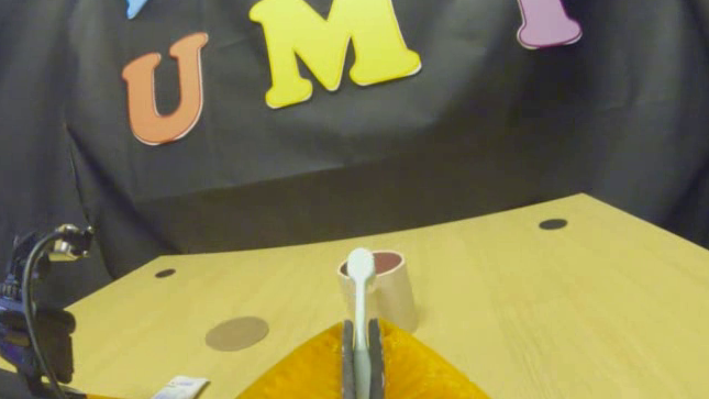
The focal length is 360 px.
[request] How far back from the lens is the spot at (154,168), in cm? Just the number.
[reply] 83
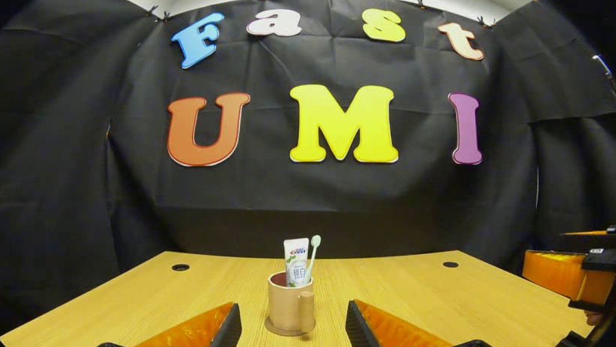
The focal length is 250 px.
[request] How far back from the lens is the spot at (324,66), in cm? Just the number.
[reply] 77
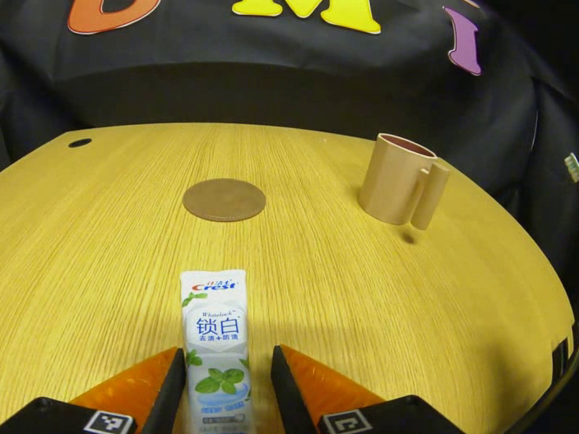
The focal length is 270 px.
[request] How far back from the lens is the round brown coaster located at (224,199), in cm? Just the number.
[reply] 29
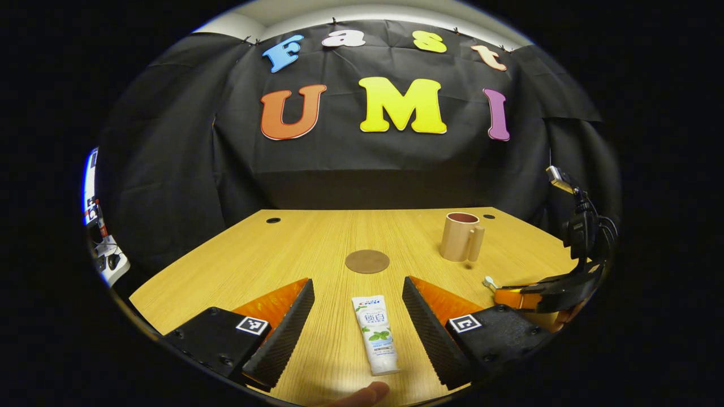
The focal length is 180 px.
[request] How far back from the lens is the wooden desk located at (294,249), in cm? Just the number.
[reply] 40
